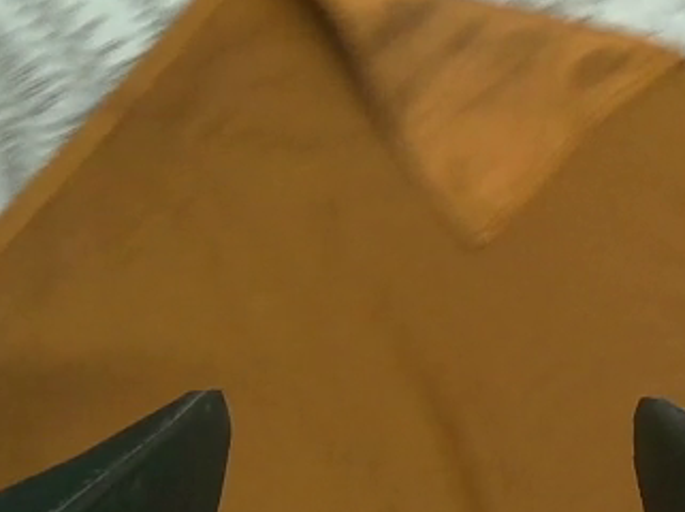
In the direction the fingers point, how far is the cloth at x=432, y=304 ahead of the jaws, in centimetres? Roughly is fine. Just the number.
15
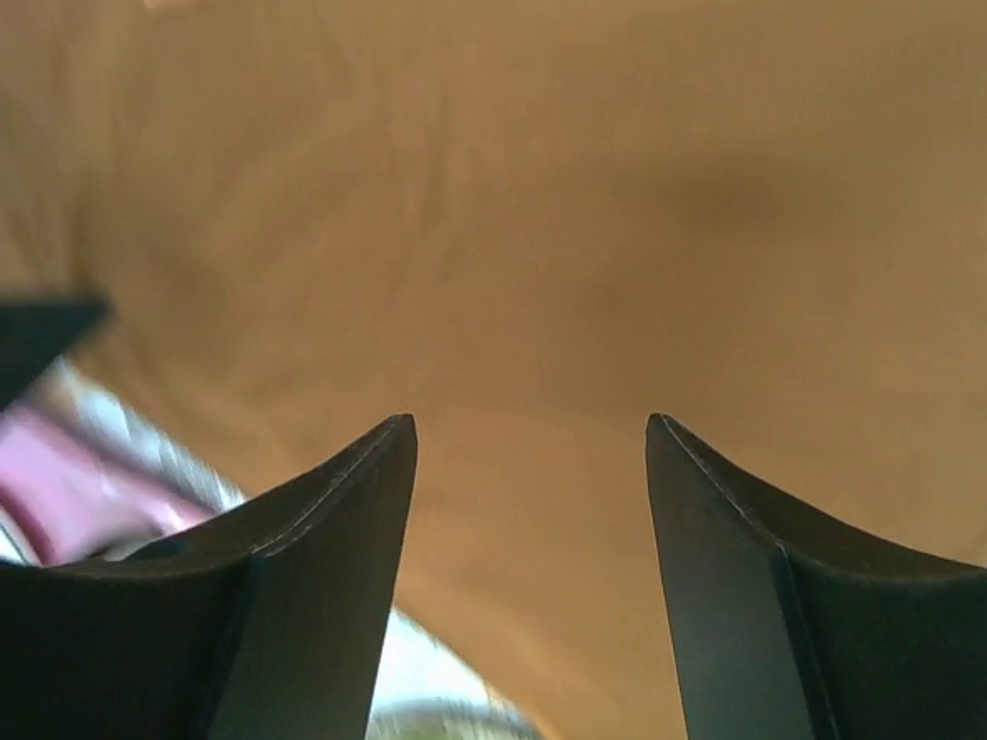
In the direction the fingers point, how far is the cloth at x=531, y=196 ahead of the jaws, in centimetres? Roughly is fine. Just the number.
11
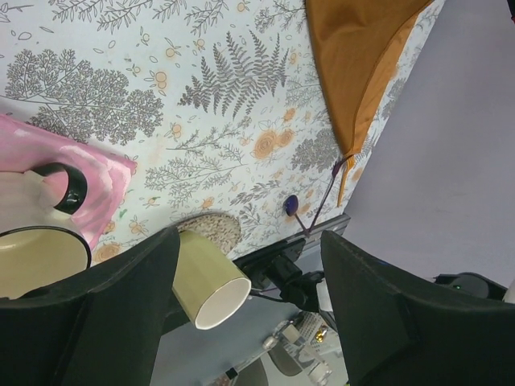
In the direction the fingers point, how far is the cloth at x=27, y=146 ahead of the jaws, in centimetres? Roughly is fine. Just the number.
10
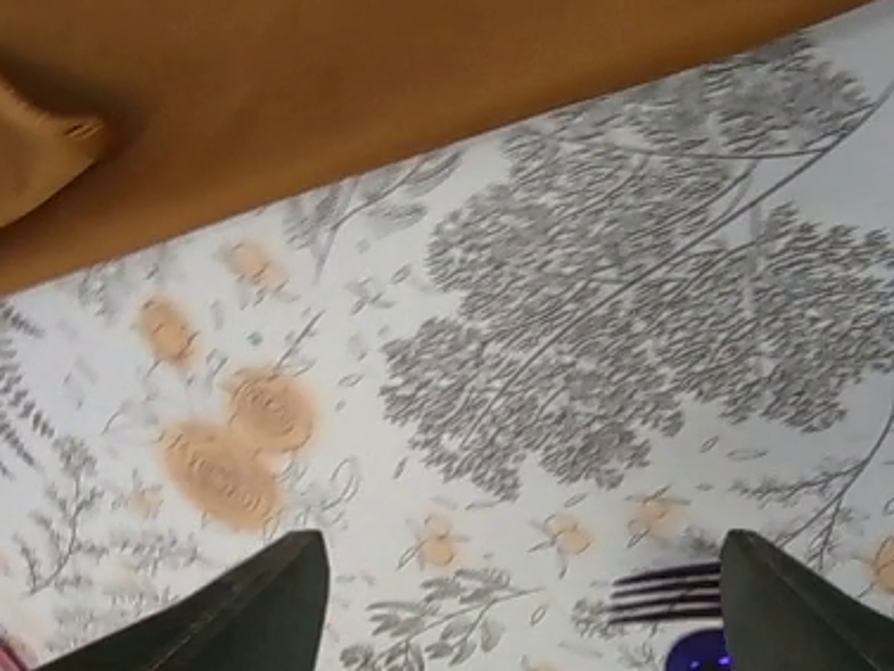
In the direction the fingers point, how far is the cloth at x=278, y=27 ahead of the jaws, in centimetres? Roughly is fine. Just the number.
12
